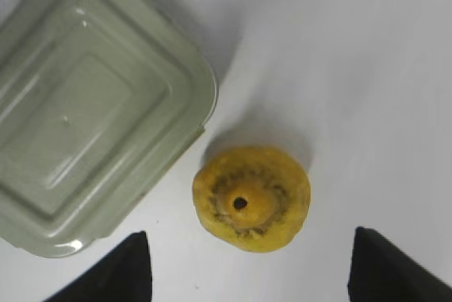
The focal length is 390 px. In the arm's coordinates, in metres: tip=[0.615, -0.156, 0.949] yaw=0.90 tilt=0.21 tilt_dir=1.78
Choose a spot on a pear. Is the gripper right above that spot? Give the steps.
Pear: at (251, 199)
Going straight down, the gripper lands at: (226, 180)
Gap right in the image: about 0.011 m
Gap up in the image: about -0.004 m
Image right, in the arm's axes = (cos(yaw), sin(yaw)) = (cos(0.90), sin(0.90)) = (0.622, 0.783)
Image up, in the arm's axes = (-sin(yaw), cos(yaw)) = (-0.783, 0.622)
Move = gap right * image right + gap up * image up = 0.011 * (0.622, 0.783) + (-0.004) * (-0.783, 0.622) = (0.010, 0.006) m
Target = tip + move = (0.615, -0.156) + (0.010, 0.006) = (0.625, -0.150) m
Length of the move = sqrt(0.010^2 + 0.006^2) = 0.012 m
Lined up (within 0.02 m)? 0.012 < 0.02, so yes
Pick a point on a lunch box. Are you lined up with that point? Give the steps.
Lunch box: at (88, 120)
Going straight down, the gripper lands at: (226, 180)
Gap right in the image: about -0.068 m
Gap up in the image: about 0.031 m
Image right, in the arm's axes = (cos(yaw), sin(yaw)) = (cos(0.90), sin(0.90)) = (0.622, 0.783)
Image up, in the arm's axes = (-sin(yaw), cos(yaw)) = (-0.783, 0.622)
Move = gap right * image right + gap up * image up = -0.068 * (0.622, 0.783) + 0.031 * (-0.783, 0.622) = (-0.067, -0.034) m
Target = tip + move = (0.615, -0.156) + (-0.067, -0.034) = (0.548, -0.190) m
Length of the move = sqrt((-0.067)^2 + (-0.034)^2) = 0.075 m
Lined up (within 0.02 m)? 0.075 >= 0.02, so no
